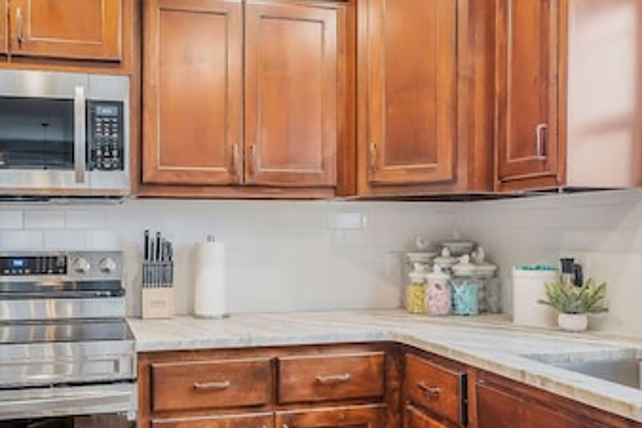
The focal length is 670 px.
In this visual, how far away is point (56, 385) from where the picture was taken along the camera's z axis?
1968 millimetres

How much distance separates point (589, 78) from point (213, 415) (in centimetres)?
161

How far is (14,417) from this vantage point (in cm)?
191

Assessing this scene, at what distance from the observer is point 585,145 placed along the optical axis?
2171 millimetres

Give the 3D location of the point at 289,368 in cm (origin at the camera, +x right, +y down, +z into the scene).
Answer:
(-11, 52, 226)

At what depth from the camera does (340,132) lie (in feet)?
8.95

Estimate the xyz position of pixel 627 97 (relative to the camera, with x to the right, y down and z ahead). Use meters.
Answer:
(0.97, -0.36, 2.23)

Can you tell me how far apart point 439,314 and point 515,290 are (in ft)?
1.21

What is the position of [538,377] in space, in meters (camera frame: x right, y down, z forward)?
(0.53, 0.41, 1.69)

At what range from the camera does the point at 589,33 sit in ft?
7.15

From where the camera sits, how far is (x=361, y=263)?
308 cm

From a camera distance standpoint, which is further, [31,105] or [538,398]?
[31,105]

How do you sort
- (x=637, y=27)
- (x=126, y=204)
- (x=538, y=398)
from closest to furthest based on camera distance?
(x=538, y=398), (x=637, y=27), (x=126, y=204)

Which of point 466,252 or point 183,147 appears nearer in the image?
point 183,147

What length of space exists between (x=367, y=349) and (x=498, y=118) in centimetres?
95

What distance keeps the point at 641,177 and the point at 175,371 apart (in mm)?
1622

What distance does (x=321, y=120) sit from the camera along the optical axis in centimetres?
270

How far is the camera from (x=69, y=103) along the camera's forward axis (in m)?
2.29

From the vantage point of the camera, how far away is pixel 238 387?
220 cm

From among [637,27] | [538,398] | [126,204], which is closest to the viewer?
[538,398]

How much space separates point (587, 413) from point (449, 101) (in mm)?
1296

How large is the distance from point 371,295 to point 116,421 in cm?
140

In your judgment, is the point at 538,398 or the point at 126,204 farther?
the point at 126,204
